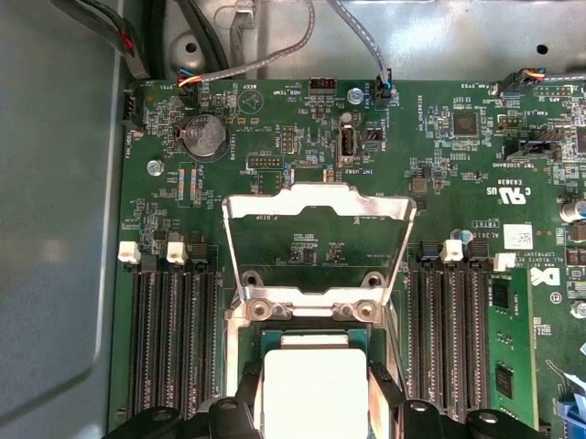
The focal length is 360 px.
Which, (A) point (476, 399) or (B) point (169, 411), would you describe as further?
(A) point (476, 399)

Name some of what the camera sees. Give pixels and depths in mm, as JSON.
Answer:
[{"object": "cpu cover", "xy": [316, 202], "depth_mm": 112}, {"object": "green motherboard", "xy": [458, 183], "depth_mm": 168}]

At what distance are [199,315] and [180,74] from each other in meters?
0.11

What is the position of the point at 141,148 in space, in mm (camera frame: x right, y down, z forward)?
(-73, -36, 173)

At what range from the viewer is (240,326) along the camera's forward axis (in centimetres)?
16.1

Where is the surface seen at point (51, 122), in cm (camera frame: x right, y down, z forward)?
(-8.6, -3.6, 12.7)

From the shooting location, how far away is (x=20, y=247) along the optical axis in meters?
0.11

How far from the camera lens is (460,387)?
0.510 feet

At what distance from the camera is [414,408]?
9.9 centimetres

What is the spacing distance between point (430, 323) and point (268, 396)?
0.08 metres

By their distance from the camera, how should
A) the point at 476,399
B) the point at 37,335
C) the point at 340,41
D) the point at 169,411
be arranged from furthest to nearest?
the point at 340,41 → the point at 476,399 → the point at 37,335 → the point at 169,411

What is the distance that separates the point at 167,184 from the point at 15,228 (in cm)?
6.9

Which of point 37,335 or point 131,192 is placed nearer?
point 37,335

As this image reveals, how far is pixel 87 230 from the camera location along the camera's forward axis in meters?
0.15

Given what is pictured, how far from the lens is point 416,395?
0.16 m

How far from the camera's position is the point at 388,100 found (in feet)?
0.53

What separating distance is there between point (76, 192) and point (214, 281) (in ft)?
0.22

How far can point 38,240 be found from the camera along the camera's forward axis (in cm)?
12.1
